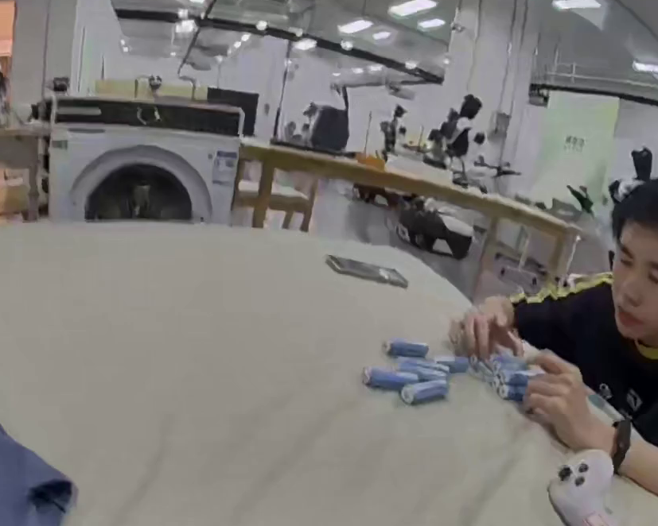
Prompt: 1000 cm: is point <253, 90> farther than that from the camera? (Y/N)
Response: N

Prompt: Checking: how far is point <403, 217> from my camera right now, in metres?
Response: Approximately 4.529 m

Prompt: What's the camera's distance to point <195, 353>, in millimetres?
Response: Approximately 444 mm

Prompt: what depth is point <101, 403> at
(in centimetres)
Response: Approximately 33.0 cm

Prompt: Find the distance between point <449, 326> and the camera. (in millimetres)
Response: Approximately 726 mm

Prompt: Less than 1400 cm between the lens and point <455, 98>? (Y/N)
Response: Y

